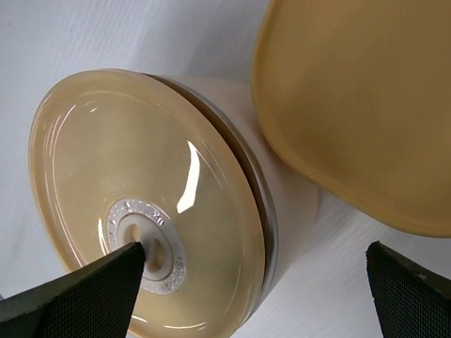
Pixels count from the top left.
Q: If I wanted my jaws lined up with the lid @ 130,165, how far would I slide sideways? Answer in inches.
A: Left by 1.8 inches
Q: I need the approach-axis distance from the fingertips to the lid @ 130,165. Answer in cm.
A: About 1.4 centimeters
